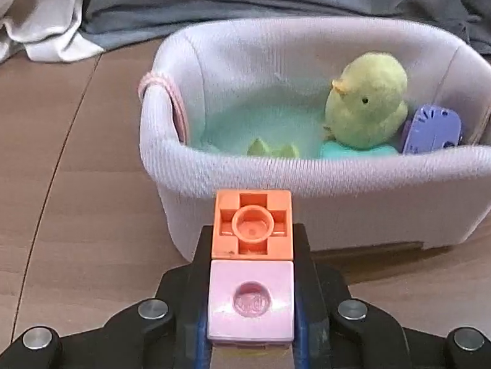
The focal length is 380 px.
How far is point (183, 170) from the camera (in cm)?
16.8
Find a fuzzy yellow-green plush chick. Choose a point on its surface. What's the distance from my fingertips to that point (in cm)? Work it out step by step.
Where the fingertips would meet: pixel (250, 236), depth ≈ 13.1 cm
Fuzzy yellow-green plush chick: pixel (366, 103), depth ≈ 23.9 cm
Forward = object depth − fingertip depth = 23.9 − 13.1 = 10.8 cm
Right of the fingertips ≈ 7.5 cm
Down from the fingertips ≈ -5.7 cm
Straight-line distance = √(forward² + right² + down²) = √(10.8² + 7.5² + (-5.7)²) = 14.3 cm
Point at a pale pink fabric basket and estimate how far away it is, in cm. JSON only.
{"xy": [435, 198], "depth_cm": 18.6}
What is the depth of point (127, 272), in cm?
24.0
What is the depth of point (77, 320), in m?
0.210
